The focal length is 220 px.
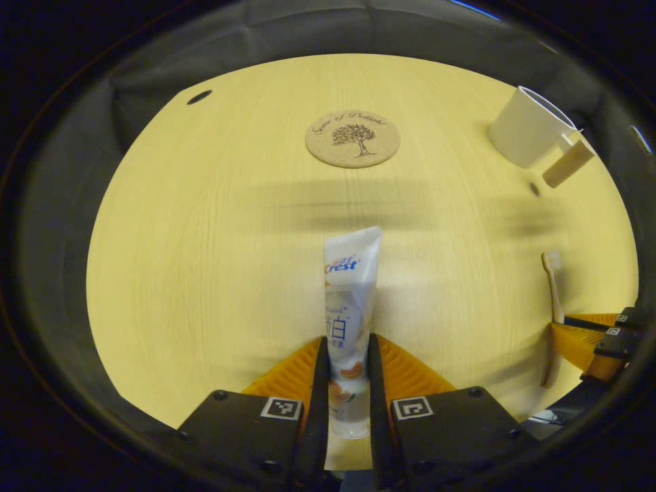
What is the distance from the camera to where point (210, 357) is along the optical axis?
0.138 meters

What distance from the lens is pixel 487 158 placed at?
6.78 inches

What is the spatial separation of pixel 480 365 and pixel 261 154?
290mm

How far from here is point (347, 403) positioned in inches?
4.03

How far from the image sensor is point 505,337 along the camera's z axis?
122 millimetres

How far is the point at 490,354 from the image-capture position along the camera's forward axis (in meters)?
0.120

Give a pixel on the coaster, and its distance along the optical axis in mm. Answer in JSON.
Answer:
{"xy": [352, 138], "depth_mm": 183}

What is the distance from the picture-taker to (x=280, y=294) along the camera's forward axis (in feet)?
0.488

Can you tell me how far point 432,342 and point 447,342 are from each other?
1.2 centimetres

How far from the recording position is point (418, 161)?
0.569 ft

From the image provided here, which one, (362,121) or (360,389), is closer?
(360,389)

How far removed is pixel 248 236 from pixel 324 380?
0.415 feet

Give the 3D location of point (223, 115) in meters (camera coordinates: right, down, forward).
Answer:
(-0.147, -0.199, 0.219)

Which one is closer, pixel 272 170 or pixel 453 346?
pixel 453 346

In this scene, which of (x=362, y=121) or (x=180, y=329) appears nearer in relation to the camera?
(x=180, y=329)

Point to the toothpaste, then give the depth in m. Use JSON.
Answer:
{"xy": [348, 322], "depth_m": 0.103}

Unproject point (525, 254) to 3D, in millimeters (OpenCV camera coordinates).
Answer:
(181, 7, 140)

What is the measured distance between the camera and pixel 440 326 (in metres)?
0.133
